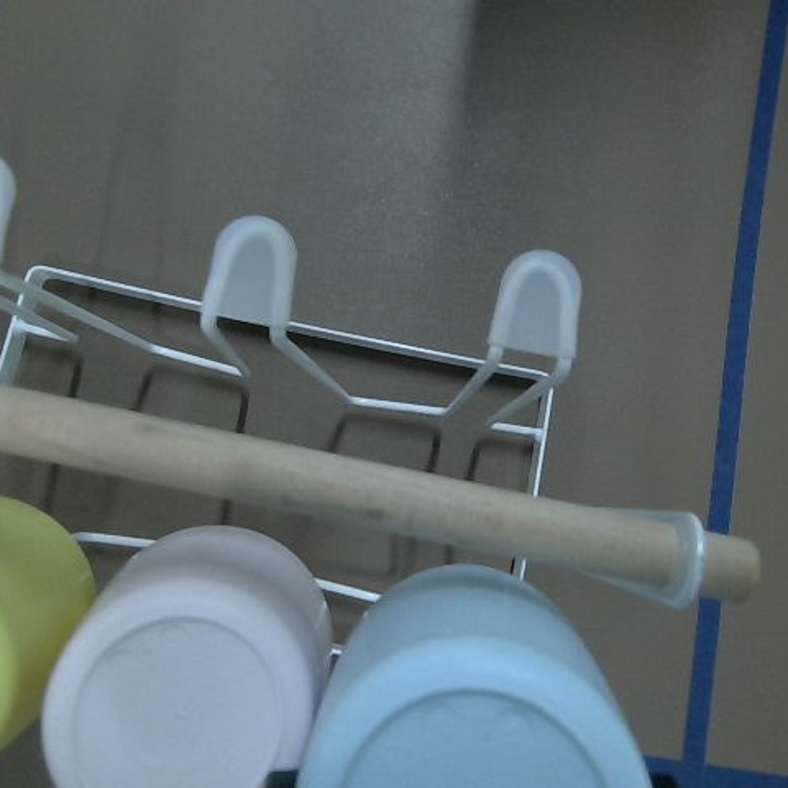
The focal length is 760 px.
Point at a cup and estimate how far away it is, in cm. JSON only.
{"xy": [189, 682], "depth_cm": 16.1}
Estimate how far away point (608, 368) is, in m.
0.34
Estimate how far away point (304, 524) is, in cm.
32.2
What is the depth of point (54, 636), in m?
0.19
